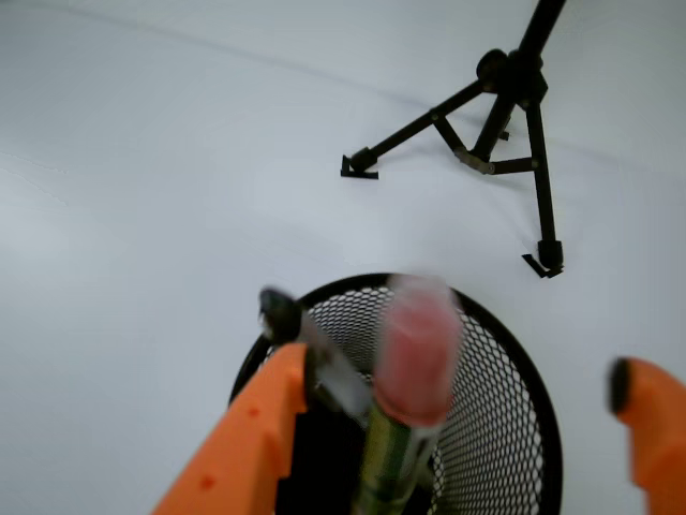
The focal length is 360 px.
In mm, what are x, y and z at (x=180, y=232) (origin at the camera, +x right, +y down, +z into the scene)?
(-121, -22, 254)

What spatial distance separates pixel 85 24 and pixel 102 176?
257mm

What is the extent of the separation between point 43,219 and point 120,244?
5.7cm

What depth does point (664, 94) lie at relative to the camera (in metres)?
0.308

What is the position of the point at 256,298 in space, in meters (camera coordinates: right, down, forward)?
(-0.062, 0.022, 0.232)

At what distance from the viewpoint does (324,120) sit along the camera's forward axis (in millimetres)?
339

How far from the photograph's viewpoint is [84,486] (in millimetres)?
170

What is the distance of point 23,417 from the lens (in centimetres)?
18.4

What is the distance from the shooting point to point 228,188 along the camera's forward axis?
280 millimetres

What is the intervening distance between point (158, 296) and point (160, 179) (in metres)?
0.100

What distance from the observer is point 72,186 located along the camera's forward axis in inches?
10.38

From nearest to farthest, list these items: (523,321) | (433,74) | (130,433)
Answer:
1. (130,433)
2. (523,321)
3. (433,74)

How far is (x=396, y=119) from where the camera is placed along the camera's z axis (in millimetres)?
348

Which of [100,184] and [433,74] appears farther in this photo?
[433,74]

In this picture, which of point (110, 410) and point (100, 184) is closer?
point (110, 410)

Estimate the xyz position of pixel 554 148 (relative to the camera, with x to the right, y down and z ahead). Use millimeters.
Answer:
(194, -112, 356)

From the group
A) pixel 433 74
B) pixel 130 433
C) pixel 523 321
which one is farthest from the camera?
pixel 433 74

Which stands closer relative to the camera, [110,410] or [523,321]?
[110,410]

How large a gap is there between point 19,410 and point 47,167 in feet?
0.588

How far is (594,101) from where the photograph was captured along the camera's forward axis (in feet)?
1.072

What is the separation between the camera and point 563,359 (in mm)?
230

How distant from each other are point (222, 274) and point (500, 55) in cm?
23.0

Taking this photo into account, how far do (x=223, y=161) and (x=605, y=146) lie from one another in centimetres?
35.2
